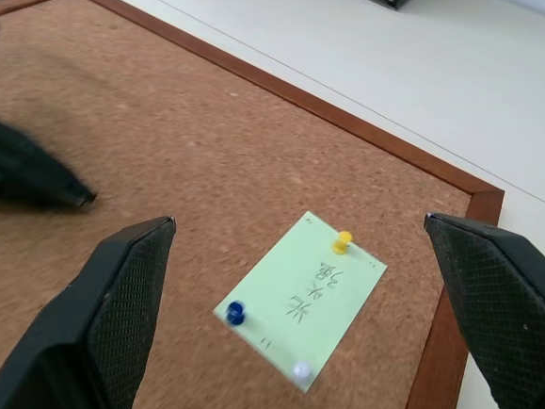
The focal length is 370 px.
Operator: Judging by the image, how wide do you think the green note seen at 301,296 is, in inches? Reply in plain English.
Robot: A grasp on the green note seen at 301,296 requires a jaw opening of about 2.0 inches.
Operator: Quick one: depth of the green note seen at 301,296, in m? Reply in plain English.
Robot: From the viewpoint of this photo, the green note seen at 301,296 is 0.172 metres away.
